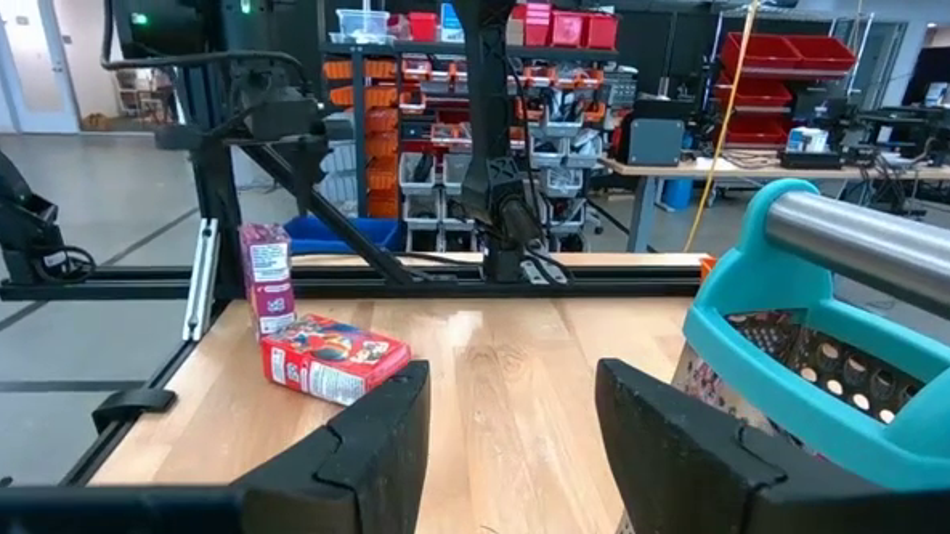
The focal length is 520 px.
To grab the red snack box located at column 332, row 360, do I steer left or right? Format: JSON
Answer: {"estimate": "left"}
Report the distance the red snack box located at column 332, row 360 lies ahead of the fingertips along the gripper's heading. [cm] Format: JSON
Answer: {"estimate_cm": 32.3}
